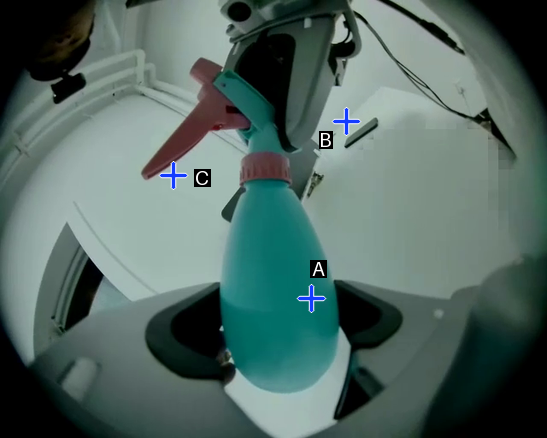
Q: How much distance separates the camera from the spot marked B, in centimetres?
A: 63.6 cm
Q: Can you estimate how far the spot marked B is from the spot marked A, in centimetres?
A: 97.2 cm
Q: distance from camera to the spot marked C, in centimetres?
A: 56.7 cm
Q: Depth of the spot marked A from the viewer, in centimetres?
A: 5.3 cm
